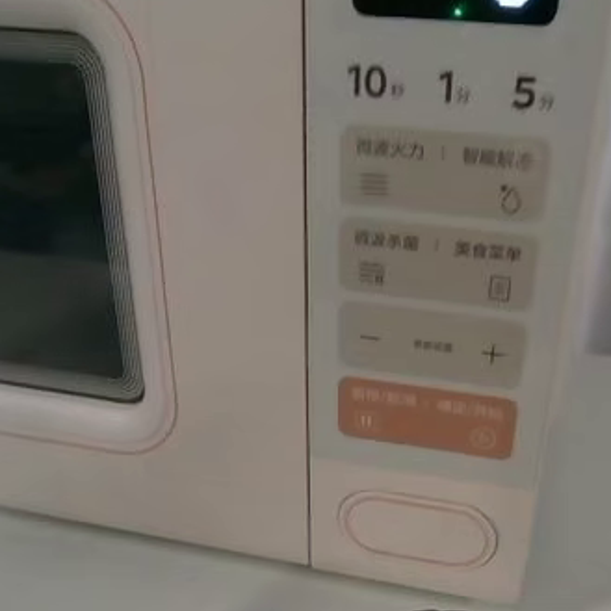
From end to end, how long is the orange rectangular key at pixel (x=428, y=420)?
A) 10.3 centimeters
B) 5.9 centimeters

B) 5.9 centimeters

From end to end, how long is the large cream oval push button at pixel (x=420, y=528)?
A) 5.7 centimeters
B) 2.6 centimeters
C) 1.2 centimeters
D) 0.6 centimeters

A) 5.7 centimeters

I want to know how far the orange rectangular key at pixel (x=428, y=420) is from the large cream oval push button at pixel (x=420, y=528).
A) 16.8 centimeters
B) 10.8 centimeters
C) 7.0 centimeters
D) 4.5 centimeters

D) 4.5 centimeters

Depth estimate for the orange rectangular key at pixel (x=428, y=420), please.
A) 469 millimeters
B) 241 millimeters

B) 241 millimeters

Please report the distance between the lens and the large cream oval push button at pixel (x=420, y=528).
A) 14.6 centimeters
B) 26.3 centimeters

B) 26.3 centimeters

